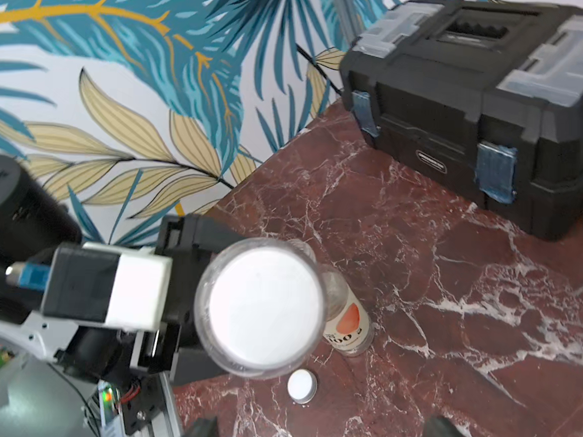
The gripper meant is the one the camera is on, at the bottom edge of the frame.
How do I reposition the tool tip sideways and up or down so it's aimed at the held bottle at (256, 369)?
21 mm to the left; 2 mm up
